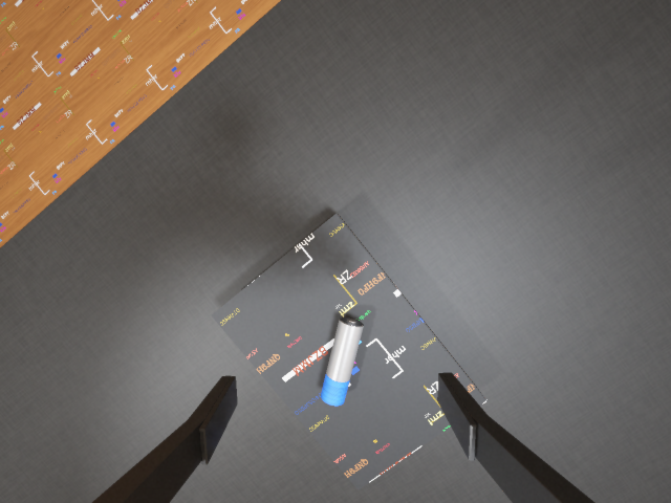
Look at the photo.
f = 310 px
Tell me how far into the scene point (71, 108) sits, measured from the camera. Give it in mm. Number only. 974
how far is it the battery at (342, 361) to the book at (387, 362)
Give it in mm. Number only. 45
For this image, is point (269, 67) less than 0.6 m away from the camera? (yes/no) yes
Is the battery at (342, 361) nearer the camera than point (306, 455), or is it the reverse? battery at (342, 361)
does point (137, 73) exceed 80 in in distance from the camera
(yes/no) no
